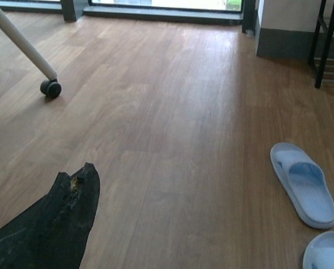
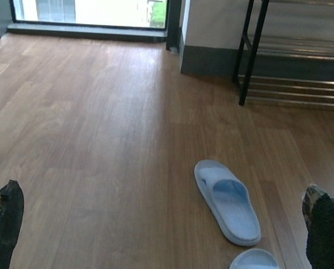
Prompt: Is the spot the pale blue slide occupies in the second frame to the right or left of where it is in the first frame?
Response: left

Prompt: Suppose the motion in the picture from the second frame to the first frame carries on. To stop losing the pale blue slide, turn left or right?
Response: right

